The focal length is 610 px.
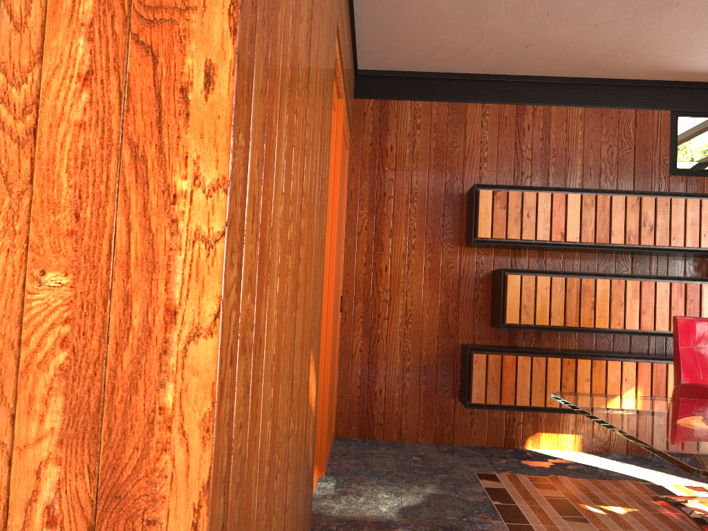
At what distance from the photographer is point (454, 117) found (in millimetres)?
4309

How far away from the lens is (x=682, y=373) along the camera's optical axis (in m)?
2.91

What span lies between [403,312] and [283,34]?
317cm

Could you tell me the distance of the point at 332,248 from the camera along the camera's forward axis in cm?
336

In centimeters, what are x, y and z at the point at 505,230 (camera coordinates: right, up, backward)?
(98, 23, -397)

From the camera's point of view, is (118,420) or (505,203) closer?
(118,420)

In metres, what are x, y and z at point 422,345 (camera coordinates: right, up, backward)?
(0.47, -0.55, -4.23)

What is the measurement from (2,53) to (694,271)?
4.39 m

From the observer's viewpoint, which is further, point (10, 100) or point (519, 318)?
point (519, 318)

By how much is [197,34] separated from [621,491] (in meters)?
3.31

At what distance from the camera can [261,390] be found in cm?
115

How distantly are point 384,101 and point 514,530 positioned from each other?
9.49 feet

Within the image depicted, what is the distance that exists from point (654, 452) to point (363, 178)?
307 centimetres

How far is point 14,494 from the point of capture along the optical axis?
82 centimetres

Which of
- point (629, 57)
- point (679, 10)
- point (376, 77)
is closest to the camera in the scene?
point (679, 10)

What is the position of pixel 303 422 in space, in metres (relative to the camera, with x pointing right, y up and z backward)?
(-0.16, -0.50, -1.96)

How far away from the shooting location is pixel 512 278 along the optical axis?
3921 millimetres

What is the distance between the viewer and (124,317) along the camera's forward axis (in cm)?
83

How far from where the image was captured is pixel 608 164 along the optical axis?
14.0ft

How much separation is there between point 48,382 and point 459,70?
12.9 ft

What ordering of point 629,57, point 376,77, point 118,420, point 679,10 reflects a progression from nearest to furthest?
point 118,420 → point 679,10 → point 629,57 → point 376,77

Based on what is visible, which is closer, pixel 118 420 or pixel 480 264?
pixel 118 420

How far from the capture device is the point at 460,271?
425cm
